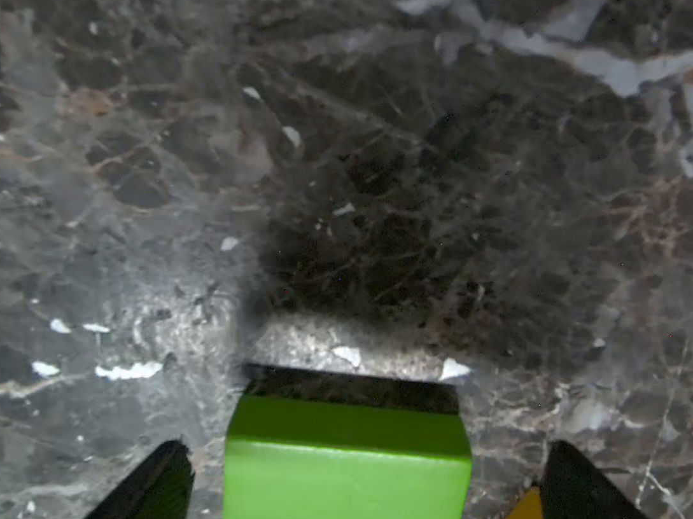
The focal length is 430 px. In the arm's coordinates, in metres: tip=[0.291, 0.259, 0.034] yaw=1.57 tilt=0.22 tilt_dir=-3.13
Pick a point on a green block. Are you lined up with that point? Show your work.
Green block: at (346, 474)
Where the gripper would land: (364, 406)
Offset right in the image ≈ -0.004 m
Offset up in the image ≈ -0.012 m
Image right, in the arm's axes = (cos(yaw), sin(yaw)) = (cos(1.57), sin(1.57)) = (0.001, 1.000)
Image up, in the arm's axes = (-sin(yaw), cos(yaw)) = (-1.000, 0.001)
Move = offset right × image right + offset up × image up = -0.004 × (0.001, 1.000) + (-0.012) × (-1.000, 0.001) = (0.012, -0.004) m
Target = tip + move = (0.291, 0.259) + (0.012, -0.004) = (0.303, 0.255) m
Length of the move = √(0.012² + (-0.004)²) = 0.013 m
Lined up (within 0.02 m)? 0.013 < 0.02, so yes
